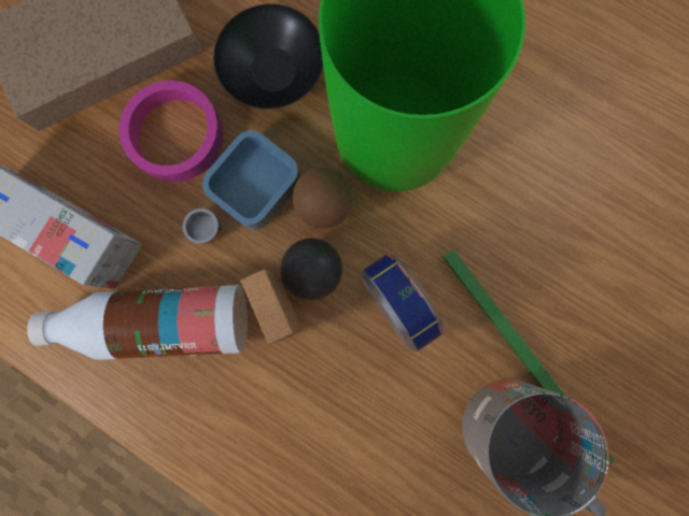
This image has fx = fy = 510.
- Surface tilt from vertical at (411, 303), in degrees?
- roughly 84 deg
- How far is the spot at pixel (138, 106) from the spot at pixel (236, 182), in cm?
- roughly 11.9 centimetres
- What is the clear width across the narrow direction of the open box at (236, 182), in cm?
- roughly 5.8 centimetres
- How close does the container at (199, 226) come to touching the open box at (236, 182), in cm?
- roughly 0.9 centimetres
